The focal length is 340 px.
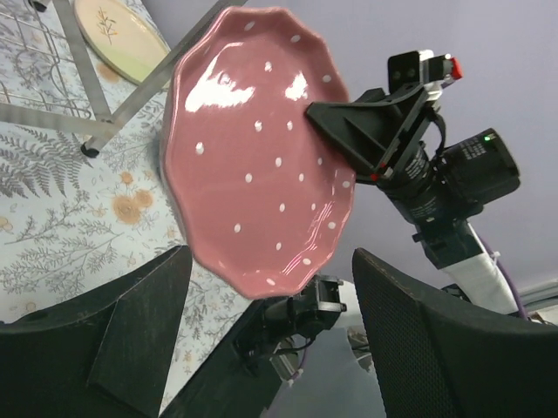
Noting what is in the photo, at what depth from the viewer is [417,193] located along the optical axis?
34.8cm

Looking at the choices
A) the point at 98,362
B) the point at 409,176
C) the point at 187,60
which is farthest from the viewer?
the point at 409,176

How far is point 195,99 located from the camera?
7.60 inches

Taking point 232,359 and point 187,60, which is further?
point 232,359

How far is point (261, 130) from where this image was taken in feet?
0.769

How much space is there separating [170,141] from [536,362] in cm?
16.1

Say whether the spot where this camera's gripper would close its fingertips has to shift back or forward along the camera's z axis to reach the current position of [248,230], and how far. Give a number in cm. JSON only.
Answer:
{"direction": "forward", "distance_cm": 8.2}

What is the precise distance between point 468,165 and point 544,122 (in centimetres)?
41.2

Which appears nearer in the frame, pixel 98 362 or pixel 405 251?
pixel 98 362

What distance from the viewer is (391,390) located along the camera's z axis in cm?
9.7

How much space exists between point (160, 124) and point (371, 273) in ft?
1.965

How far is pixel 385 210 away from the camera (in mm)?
764

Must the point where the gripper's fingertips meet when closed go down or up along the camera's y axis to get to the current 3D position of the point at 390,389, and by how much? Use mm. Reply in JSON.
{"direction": "down", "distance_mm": 34}

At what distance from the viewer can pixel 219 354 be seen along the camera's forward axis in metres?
0.496

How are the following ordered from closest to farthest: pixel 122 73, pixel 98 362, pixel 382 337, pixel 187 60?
pixel 98 362
pixel 382 337
pixel 187 60
pixel 122 73

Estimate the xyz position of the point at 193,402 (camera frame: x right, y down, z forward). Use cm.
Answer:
(-9.9, 23.9, 42.5)

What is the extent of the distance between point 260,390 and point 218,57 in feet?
1.615

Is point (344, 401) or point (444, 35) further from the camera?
point (344, 401)

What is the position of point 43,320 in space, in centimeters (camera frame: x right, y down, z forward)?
(-4.7, 2.2, 6.9)

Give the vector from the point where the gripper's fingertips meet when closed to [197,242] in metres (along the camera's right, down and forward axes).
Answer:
(-0.040, -0.001, 0.041)

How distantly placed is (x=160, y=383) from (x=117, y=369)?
1.43 inches

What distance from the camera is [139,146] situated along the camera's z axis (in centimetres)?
56.1

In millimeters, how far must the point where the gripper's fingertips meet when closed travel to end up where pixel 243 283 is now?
78

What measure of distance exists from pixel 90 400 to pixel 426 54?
379 millimetres

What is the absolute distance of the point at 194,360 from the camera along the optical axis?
1.501 ft

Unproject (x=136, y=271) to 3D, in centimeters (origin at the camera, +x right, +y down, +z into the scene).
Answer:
(-4.4, 1.9, 11.0)

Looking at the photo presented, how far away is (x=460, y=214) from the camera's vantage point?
37.0cm
